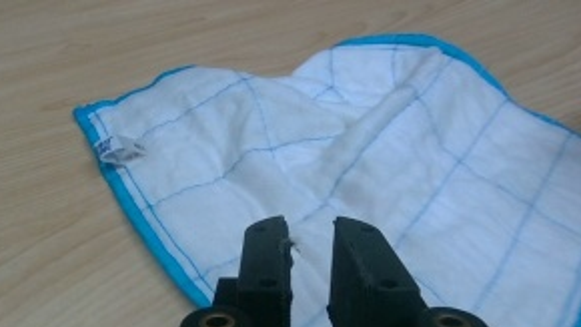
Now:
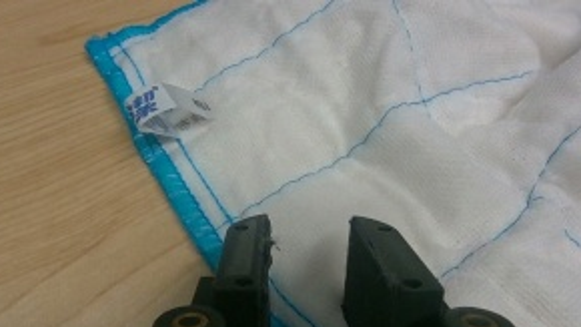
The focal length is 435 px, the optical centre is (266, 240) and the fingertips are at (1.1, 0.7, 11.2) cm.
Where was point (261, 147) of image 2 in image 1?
[172, 170]
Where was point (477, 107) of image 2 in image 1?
[304, 153]
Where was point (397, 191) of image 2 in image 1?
[247, 197]
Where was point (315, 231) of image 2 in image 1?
[197, 216]
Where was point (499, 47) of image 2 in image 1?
[317, 120]
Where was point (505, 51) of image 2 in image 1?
[321, 123]
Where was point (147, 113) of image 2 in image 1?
[105, 150]
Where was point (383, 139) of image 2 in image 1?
[244, 167]
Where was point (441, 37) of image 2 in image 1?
[281, 113]
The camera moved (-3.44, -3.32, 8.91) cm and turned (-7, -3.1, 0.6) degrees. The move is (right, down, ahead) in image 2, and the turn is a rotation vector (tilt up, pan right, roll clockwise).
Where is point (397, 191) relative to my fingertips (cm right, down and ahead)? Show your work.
Same point in image 1: (247, 197)
Lens distortion: small
With the camera's turn undone = (247, 197) rotated by (7, 3.1, -0.6) degrees = (270, 143)
Shift in x = 270 - 397 = -127 px
Pixels from centre = 270 - 266 = 4 px
Depth = (focal length · move right - pixels from centre · move ahead) / shift = (435 · (-3.44) - 4 · 8.91) / (-127) = (-1496.4 - 35.64) / (-127) = -1532.04 / (-127) = 12.1 cm
Right of the camera = (x - centre x) · depth / focal length = (397 - 266) · 12.1 / 435 = 3.6 cm
Down from the camera = (y - centre y) · depth / focal length = (191 - 240) · 12.1 / 435 = -1.4 cm
Offset = (right, down, depth) - fingertips = (3.6, -1.4, 12.1) - (1.1, 0.7, 11.2) = (2.5, -2.1, 0.9) cm
Is that point where the fingertips would close? maybe
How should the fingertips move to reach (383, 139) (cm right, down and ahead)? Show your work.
Same point in image 1: (244, 167)
Lens distortion: small
With the camera's turn undone = (244, 167) rotated by (7, 3.1, -0.6) degrees = (266, 111)
Shift in x = 266 - 383 = -117 px
Pixels from centre = 266 - 266 = 0 px
Depth = (focal length · move right - pixels from centre · move ahead) / shift = (435 · (-3.44) - 0 · 8.91) / (-117) = (-1496.4 - 0) / (-117) = -1496.4 / (-117) = 12.8 cm
Right of the camera = (x - centre x) · depth / focal length = (383 - 266) · 12.8 / 435 = 3.4 cm
Down from the camera = (y - centre y) · depth / focal length = (139 - 240) · 12.8 / 435 = -3.0 cm
Offset = (right, down, depth) - fingertips = (3.4, -3.0, 12.8) - (1.1, 0.7, 11.2) = (2.3, -3.7, 1.6) cm
Is that point where the fingertips would close? no
